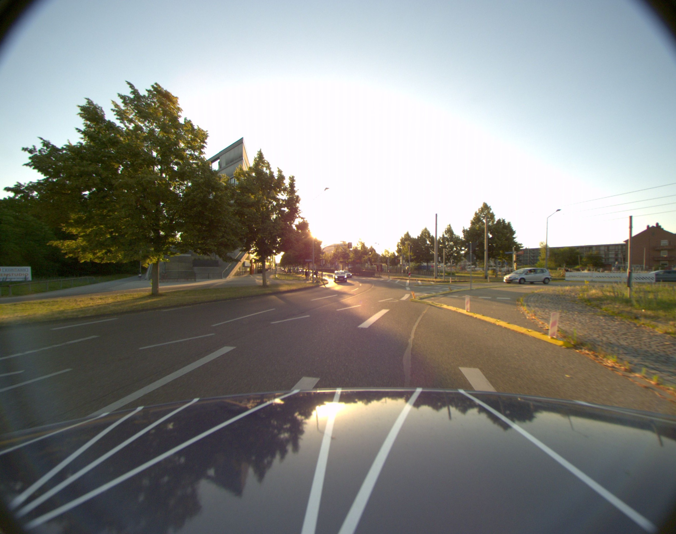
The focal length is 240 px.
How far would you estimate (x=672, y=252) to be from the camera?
6179 cm

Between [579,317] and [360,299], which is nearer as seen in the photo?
[579,317]

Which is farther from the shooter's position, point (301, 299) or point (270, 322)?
point (301, 299)

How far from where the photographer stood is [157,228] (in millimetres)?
15142

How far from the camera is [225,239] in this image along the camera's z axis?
1504cm

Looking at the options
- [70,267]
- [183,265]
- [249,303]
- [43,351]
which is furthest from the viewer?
[70,267]

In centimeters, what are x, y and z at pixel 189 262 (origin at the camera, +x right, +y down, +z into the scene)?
(-2636, -130, 4176)

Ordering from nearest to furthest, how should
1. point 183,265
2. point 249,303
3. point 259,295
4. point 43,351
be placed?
1. point 43,351
2. point 249,303
3. point 259,295
4. point 183,265

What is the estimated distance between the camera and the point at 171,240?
1564 cm

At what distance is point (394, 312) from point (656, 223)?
105726 millimetres

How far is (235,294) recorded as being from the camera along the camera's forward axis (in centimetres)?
1696

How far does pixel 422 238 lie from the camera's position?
65.4 metres

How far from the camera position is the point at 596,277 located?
26.6 metres

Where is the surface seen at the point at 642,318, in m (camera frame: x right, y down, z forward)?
(7.80, 1.26, 6.11)

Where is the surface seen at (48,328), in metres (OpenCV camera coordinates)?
(-9.08, 1.85, 7.41)

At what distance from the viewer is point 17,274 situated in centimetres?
2383

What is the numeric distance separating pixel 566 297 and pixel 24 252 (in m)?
56.0

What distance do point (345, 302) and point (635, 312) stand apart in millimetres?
9884

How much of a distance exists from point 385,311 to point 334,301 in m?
4.05

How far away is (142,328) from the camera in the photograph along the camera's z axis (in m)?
7.13

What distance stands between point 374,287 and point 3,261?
1795 inches

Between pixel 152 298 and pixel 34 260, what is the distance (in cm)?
4494

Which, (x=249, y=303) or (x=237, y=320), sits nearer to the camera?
(x=237, y=320)
